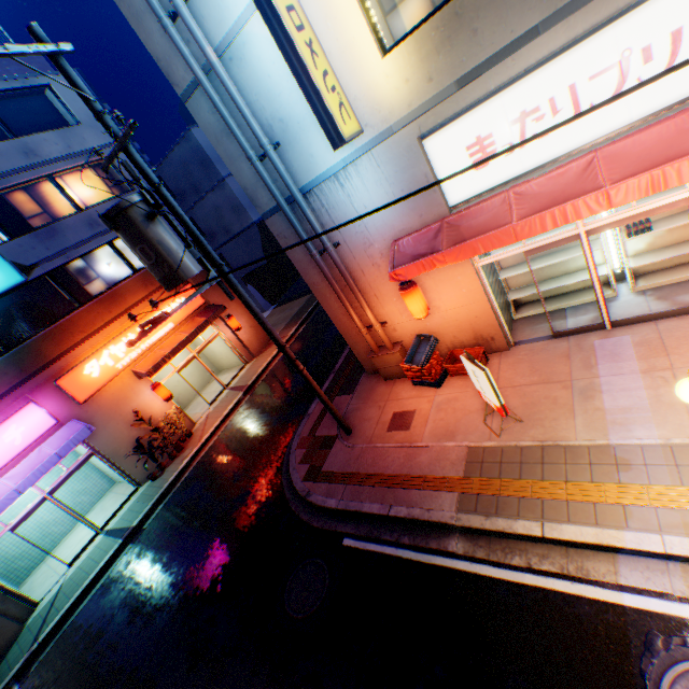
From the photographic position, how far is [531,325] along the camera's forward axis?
29.5 ft

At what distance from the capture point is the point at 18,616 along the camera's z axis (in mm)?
10789

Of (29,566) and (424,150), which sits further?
(29,566)

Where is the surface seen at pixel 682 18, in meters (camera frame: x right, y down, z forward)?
(4.54, -4.38, 4.64)

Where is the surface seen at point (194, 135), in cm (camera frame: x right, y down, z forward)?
(-860, -1199, 1973)

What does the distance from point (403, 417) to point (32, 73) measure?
19439mm

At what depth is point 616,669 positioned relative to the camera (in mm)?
3926

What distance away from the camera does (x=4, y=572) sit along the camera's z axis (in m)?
12.8

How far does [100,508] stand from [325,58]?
17816 mm

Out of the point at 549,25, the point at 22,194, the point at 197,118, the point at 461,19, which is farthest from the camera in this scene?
the point at 22,194

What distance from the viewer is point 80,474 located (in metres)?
15.0

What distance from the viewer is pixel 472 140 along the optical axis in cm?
642

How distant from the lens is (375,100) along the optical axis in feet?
21.1

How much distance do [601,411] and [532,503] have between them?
84.6 inches

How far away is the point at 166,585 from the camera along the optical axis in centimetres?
904

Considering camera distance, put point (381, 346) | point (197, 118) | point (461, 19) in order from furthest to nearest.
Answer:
point (381, 346)
point (197, 118)
point (461, 19)

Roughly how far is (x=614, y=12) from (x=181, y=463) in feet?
54.3

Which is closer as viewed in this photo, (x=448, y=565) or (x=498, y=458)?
(x=448, y=565)

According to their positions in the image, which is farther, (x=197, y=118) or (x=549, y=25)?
(x=197, y=118)

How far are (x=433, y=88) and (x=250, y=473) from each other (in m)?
10.9

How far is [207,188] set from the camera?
21.8 metres

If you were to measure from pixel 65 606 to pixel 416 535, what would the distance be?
11366 millimetres

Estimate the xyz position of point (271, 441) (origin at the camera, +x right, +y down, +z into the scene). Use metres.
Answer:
(-2.49, 3.34, 11.81)
